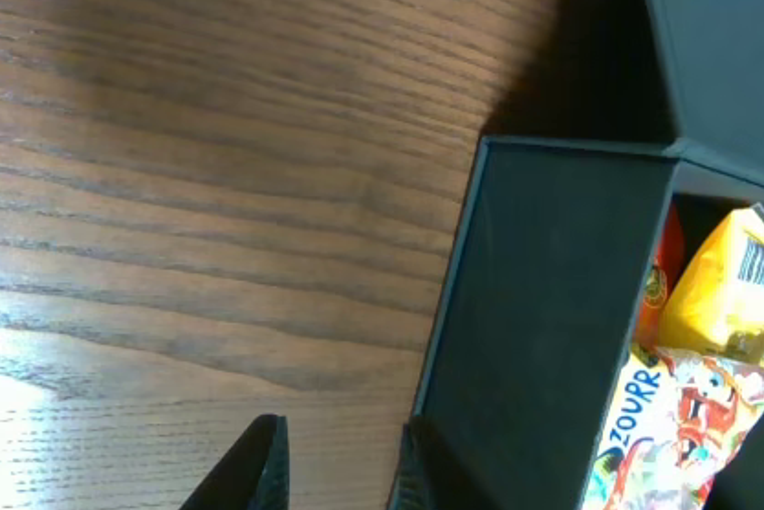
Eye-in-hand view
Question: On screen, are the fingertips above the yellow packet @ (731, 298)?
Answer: No.

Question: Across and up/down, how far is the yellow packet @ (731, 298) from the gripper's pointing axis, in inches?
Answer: Move the gripper 6.2 in right and 2.2 in down.

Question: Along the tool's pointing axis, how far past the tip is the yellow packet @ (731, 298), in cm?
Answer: 13.2 cm forward.

